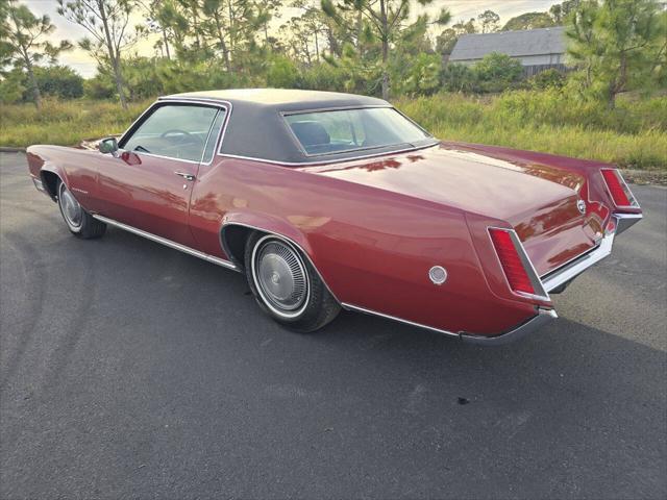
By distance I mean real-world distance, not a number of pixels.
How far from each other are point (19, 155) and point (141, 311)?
1109cm

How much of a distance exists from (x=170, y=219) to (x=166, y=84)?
1636cm

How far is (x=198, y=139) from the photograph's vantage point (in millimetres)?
3404

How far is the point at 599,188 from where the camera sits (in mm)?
2947

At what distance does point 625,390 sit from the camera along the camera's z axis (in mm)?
2363

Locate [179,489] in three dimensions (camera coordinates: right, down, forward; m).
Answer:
(-0.58, 0.91, 1.86)

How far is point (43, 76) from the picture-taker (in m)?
37.5

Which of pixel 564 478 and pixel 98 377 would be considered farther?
pixel 98 377

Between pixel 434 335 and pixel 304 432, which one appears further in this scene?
pixel 434 335

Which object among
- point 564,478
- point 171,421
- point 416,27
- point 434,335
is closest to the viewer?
point 564,478

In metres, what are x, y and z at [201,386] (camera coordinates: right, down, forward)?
(-0.67, 0.70, 2.49)

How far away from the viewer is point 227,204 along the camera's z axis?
2959 millimetres

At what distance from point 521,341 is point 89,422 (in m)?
2.30

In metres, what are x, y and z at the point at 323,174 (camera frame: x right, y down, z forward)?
(-0.05, -0.40, 2.61)

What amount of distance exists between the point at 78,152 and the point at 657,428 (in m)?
4.61

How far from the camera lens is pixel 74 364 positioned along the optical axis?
271 centimetres

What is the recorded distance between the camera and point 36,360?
274cm

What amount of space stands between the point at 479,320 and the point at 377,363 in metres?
0.75

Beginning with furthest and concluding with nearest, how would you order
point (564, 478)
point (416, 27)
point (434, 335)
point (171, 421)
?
1. point (416, 27)
2. point (434, 335)
3. point (171, 421)
4. point (564, 478)

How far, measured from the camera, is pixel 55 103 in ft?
64.5

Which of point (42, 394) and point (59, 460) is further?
point (42, 394)

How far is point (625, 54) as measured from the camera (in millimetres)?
10820

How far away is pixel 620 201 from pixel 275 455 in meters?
2.47
